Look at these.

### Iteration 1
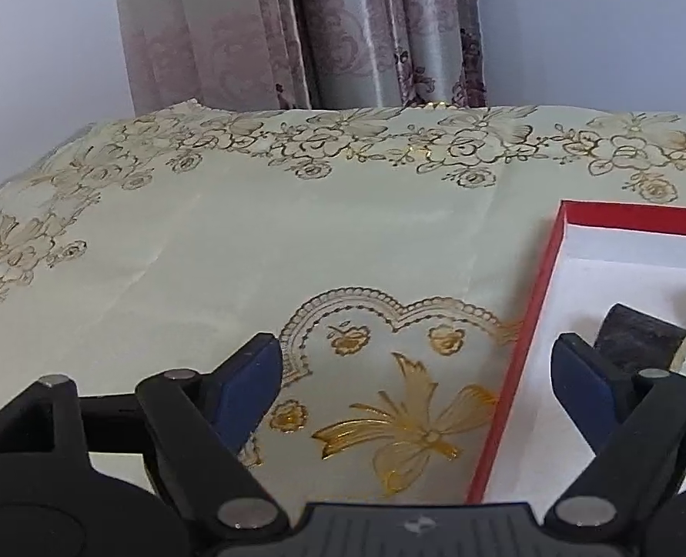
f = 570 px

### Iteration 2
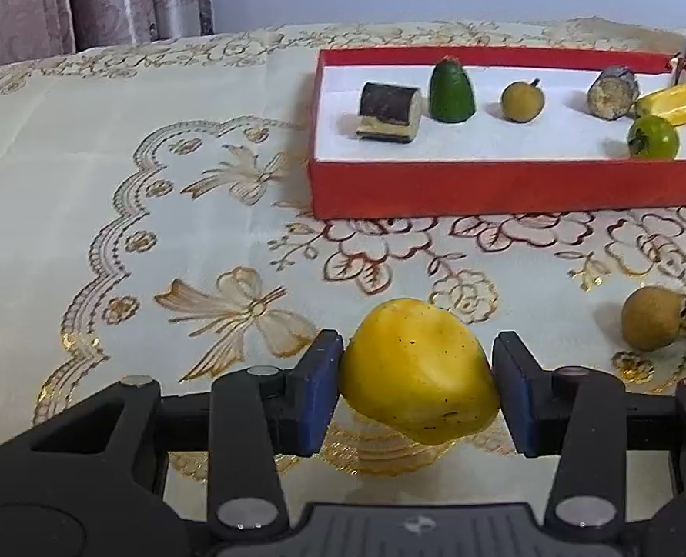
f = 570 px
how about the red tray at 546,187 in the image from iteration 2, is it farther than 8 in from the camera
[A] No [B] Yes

B

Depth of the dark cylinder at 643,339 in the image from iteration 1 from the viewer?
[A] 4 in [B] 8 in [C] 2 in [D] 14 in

B

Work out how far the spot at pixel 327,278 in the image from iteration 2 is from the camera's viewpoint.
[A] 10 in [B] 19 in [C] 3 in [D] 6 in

A

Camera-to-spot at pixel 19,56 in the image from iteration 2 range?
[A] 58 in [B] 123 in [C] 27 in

C

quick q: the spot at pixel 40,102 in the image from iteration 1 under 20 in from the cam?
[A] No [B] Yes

A

